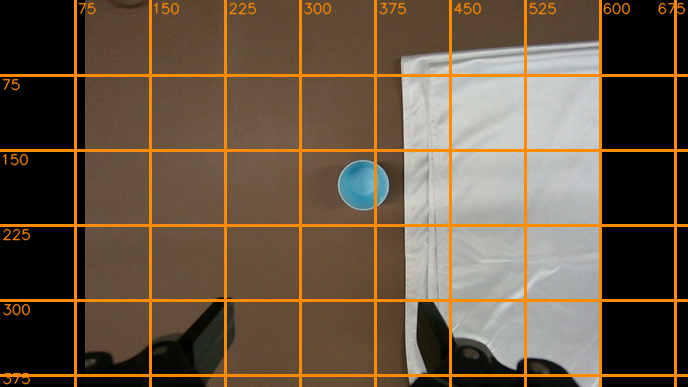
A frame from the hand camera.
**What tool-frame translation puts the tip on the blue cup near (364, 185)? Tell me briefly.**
Shift 4.1 centimetres to the right, 4.9 centimetres up and 38.5 centimetres forward.

